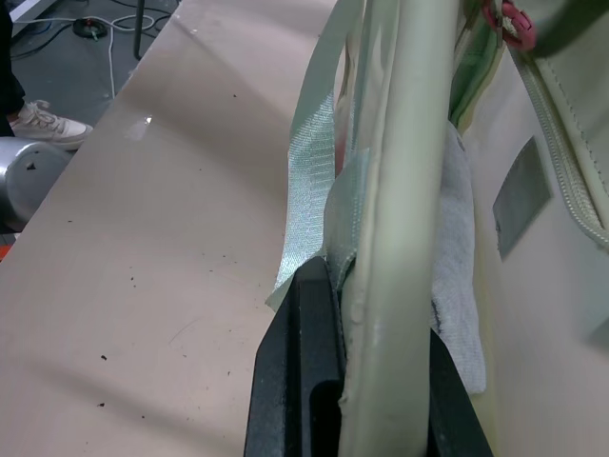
Which of the surface at [489, 78] and the surface at [65, 283] is the camera farther from?
Answer:
the surface at [65, 283]
how far away is the surface at [102, 140] from the camera in this shot
(Unit: mm)
Answer:
245 millimetres
Of the surface at [94, 157] and the surface at [433, 211], which is a longer way from the camera?
Answer:
the surface at [94, 157]
How far is the surface at [112, 104] from me, looking through this camera? (Unit: mm)
Answer:
263 millimetres
Compute the depth of the surface at [167, 82] in camera coordinates. (Unit: mm)
Answer:
287 millimetres
The surface at [489, 78] and the surface at [433, 211]: distance? (Unit: mm)
Answer:
138 millimetres
